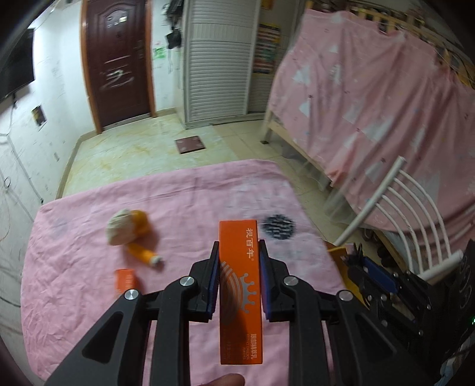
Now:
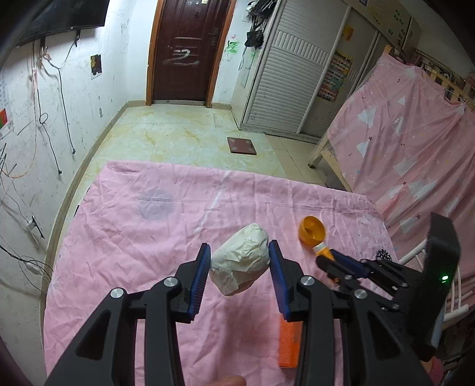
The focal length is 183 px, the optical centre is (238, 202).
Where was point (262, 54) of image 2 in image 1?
[185, 51]
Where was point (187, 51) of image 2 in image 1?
[120, 71]
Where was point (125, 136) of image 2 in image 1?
[84, 171]
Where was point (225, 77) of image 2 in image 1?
[161, 84]
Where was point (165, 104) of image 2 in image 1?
[114, 128]
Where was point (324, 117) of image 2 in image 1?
[267, 90]
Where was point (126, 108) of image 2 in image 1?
[80, 144]
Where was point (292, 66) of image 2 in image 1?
[218, 52]
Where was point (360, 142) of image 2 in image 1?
[301, 103]
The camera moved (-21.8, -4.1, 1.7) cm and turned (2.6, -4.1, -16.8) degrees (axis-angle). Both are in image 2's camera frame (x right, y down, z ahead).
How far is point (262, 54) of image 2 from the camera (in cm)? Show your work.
In image 1: (185, 51)
Lens distortion: too large to triangulate
Depth ≈ 129.1 cm
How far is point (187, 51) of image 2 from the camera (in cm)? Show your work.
In image 1: (120, 71)
Lens distortion: too large to triangulate
Depth ≈ 158.8 cm
